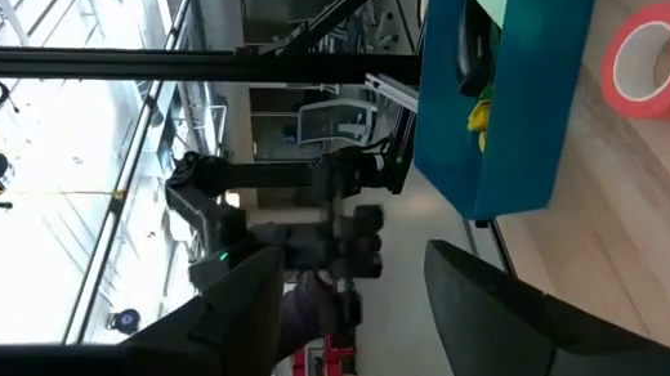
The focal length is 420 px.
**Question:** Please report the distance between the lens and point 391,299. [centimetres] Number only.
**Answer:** 383.3

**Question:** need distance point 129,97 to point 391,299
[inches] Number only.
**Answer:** 120.2

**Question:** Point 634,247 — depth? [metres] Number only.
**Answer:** 0.276

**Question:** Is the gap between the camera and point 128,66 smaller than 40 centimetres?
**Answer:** no

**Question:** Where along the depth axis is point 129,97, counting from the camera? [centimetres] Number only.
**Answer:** 377.7

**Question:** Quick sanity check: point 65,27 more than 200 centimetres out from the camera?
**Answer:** yes

